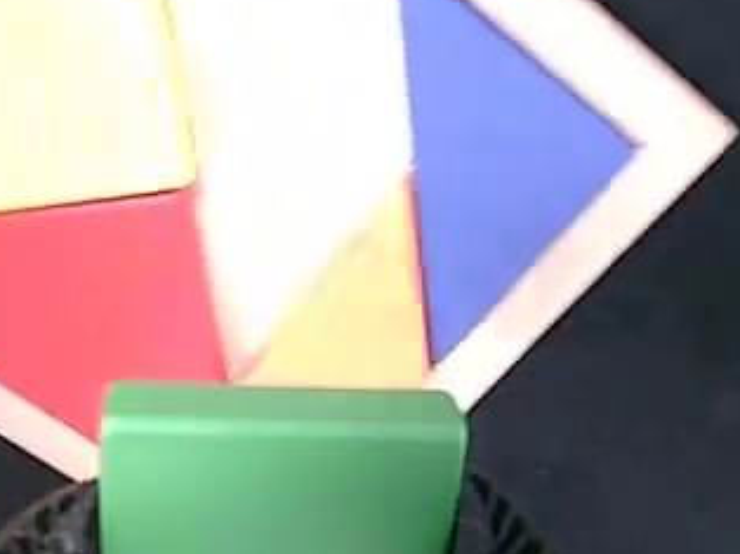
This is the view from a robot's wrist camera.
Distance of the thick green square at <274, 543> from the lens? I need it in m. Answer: 0.117
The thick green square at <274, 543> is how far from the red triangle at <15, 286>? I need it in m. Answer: 0.086
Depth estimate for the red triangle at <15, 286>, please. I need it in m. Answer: 0.180
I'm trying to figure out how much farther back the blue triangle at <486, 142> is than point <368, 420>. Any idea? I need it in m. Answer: 0.059
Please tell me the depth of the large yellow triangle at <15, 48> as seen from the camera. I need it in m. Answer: 0.165
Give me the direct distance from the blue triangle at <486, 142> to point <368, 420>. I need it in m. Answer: 0.072
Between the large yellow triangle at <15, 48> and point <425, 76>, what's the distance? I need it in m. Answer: 0.064
